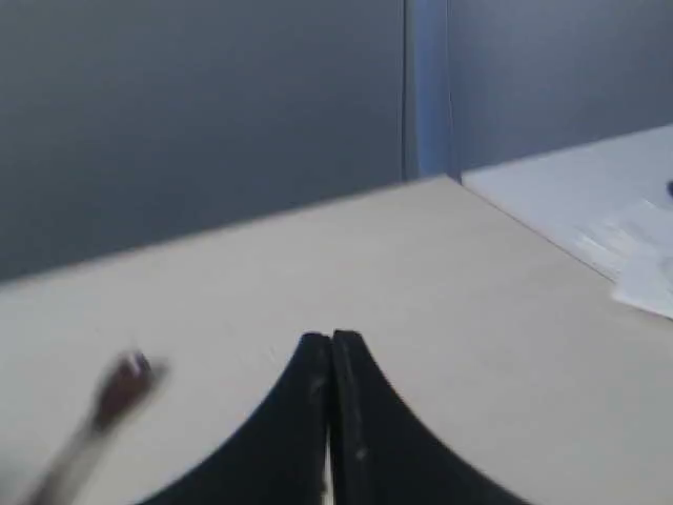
Operator: Which one is deeper in the image, the point at (370,162) or the point at (160,365)?
Robot: point at (370,162)
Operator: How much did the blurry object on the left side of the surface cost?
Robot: Can't tell from the photo
Operator: How far is the point at (216,108) from me, looking through this camera (centimeters)? Round it. Leave out the unit.
Robot: 87
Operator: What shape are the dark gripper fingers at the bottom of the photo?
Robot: Tapered, narrowing toward the tips
Operator: For this photo, is the spot at (117,396) or the point at (323,420) closer to the camera?
Robot: point at (323,420)
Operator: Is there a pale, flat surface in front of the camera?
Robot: Yes, a pale, flat surface fills much of the view.
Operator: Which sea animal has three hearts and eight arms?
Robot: An octopus has three hearts and eight arms.
